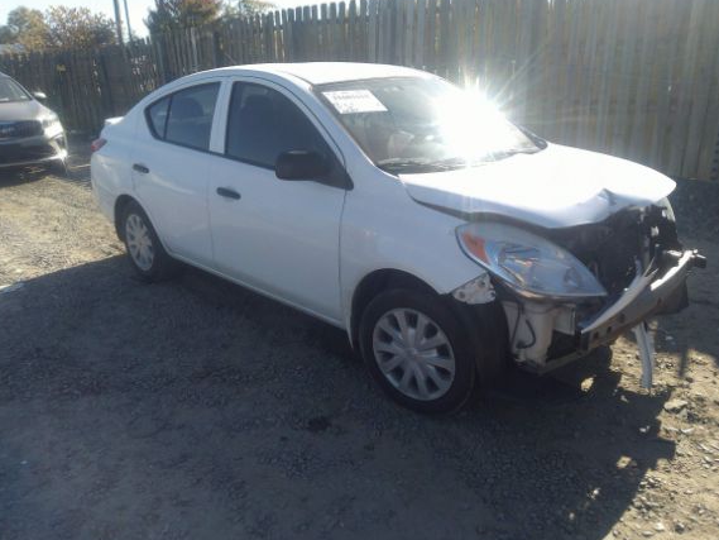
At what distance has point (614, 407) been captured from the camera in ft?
10.7

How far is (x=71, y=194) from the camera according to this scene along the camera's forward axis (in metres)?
8.86

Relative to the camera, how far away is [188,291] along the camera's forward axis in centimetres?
512

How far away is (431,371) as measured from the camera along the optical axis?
312 cm

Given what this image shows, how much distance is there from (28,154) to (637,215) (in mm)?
9307

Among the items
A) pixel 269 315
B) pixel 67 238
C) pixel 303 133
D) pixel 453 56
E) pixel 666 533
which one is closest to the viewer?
pixel 666 533

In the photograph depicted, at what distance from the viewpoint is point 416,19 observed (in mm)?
8480

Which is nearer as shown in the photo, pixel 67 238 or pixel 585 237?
pixel 585 237

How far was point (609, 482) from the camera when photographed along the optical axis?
8.97 feet

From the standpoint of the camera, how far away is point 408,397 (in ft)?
10.7

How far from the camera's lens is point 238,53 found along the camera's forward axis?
11.9 metres

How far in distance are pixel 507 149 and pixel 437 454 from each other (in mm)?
1954

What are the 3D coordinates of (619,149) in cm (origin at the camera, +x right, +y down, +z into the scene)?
(300, -138, 690)

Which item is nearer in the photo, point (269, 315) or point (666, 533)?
point (666, 533)

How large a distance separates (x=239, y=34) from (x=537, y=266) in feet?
34.7

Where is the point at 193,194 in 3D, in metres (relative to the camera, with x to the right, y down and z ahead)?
(-1.18, -0.54, 4.33)

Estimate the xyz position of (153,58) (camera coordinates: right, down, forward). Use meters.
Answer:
(-4.71, -4.83, 13.95)

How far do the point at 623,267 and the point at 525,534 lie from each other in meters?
1.35

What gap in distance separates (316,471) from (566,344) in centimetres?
132

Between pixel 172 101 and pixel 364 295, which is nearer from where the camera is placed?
pixel 364 295

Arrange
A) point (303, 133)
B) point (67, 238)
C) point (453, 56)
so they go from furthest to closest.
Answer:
point (453, 56)
point (67, 238)
point (303, 133)

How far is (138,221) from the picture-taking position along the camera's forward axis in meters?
5.17

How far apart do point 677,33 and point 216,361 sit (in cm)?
576
